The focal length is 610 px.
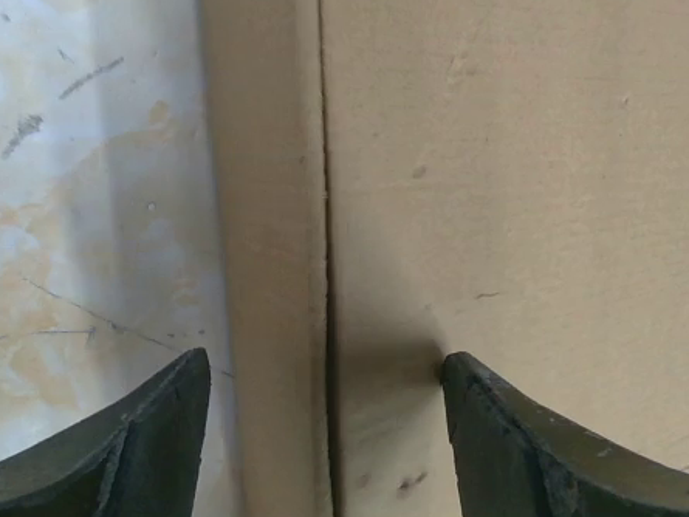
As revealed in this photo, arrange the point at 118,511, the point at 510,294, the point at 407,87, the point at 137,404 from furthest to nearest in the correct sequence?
the point at 510,294 > the point at 407,87 > the point at 137,404 > the point at 118,511

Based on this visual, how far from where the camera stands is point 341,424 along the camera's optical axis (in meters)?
0.138

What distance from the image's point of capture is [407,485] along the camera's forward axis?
0.493ft

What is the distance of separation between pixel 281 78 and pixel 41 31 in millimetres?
68

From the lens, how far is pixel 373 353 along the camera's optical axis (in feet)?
0.459

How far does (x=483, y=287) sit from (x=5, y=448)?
134 mm

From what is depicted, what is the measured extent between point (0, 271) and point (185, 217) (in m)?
0.050

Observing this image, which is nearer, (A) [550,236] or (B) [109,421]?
(B) [109,421]

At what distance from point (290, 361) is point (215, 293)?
0.049 meters

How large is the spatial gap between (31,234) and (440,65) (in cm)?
11.1

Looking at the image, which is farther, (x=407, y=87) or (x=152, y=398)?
(x=407, y=87)

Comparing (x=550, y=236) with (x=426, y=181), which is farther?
(x=550, y=236)

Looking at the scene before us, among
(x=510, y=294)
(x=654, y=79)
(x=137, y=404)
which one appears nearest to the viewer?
(x=137, y=404)

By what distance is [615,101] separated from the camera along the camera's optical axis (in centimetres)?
17.4

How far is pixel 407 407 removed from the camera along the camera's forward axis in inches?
5.79

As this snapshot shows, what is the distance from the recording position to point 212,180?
0.584ft

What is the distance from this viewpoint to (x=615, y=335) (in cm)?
18.8

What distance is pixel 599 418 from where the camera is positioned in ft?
0.623

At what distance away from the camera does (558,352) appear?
0.573 feet

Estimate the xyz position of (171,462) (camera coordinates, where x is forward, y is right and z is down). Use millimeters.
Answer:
(112, -33, 39)

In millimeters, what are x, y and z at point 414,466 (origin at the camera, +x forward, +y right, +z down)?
(151, 18, 53)

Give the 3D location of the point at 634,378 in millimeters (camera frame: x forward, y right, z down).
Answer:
(197, 95, 39)

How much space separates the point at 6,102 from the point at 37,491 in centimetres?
11.5
